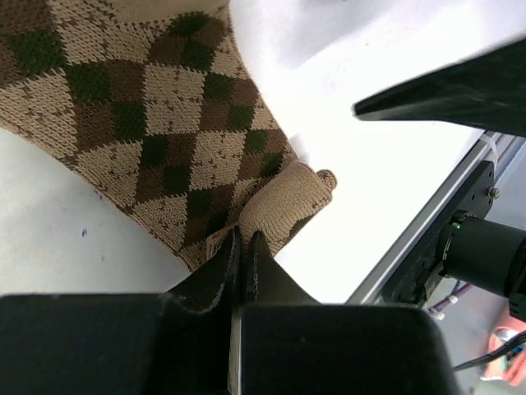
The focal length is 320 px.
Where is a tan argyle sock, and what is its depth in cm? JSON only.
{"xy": [134, 90], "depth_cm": 10.8}
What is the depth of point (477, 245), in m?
0.285
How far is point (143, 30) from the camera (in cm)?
10.4
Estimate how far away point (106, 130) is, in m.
0.106
